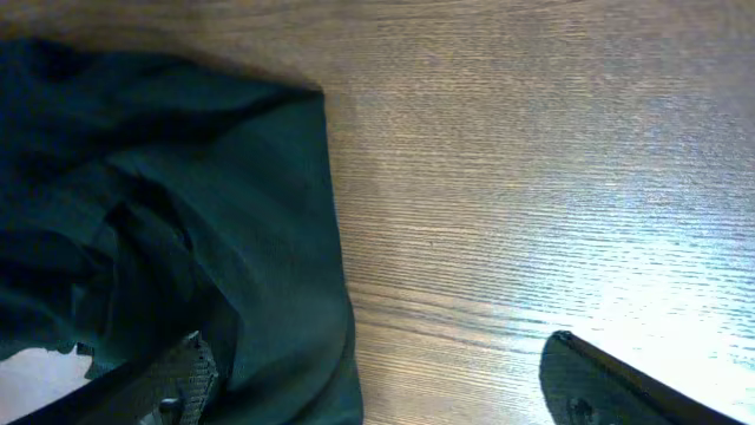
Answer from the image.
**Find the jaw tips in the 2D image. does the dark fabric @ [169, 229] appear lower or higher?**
higher

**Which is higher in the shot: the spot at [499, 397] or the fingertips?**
the fingertips

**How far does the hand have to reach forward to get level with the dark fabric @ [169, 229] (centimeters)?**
11.6 centimeters

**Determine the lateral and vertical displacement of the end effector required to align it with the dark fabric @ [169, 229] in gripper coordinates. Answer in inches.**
left: 4.5 inches / down: 1.0 inches

